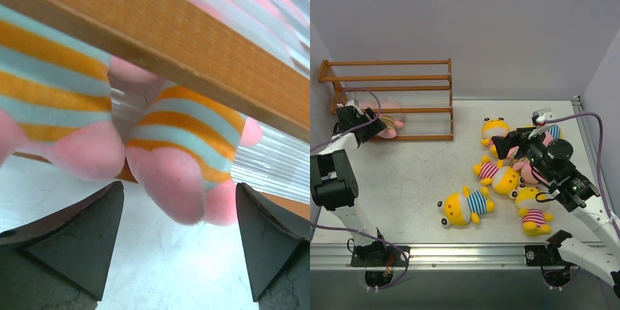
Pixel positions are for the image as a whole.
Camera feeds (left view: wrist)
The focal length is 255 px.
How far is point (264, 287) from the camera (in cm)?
9.3
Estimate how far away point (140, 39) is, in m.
0.058
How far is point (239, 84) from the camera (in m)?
0.072
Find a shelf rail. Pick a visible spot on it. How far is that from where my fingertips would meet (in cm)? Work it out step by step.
Where the fingertips would meet: pixel (180, 187), depth ≈ 14.9 cm
Shelf rail: pixel (255, 71), depth ≈ 7.6 cm
Forward = object depth − fingertip depth = 7.6 − 14.9 = -7.3 cm
Right of the fingertips ≈ 2.5 cm
Down from the fingertips ≈ -4.3 cm
Distance = √(forward² + right² + down²) = √((-7.3)² + 2.5² + (-4.3)²) = 8.8 cm
